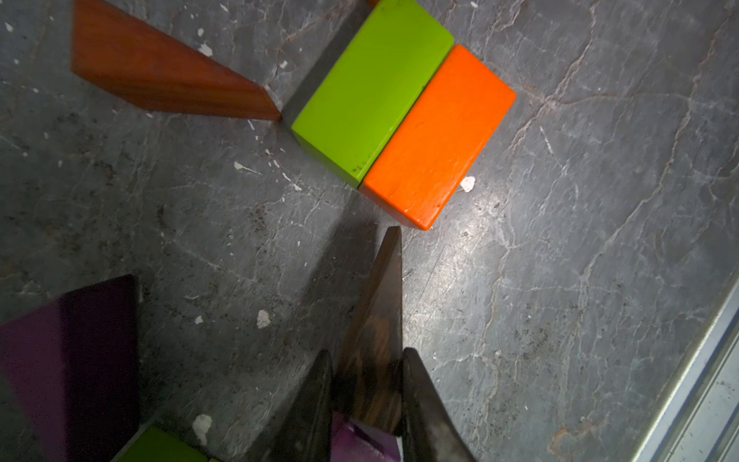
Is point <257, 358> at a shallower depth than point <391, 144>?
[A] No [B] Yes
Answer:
A
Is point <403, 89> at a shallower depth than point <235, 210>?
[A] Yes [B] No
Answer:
A
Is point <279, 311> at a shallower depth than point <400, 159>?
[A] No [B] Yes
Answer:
A
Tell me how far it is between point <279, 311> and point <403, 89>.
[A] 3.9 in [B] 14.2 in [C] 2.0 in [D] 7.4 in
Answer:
A
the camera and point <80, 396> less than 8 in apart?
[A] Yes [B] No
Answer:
A
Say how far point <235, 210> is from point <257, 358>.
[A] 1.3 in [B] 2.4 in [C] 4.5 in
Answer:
B
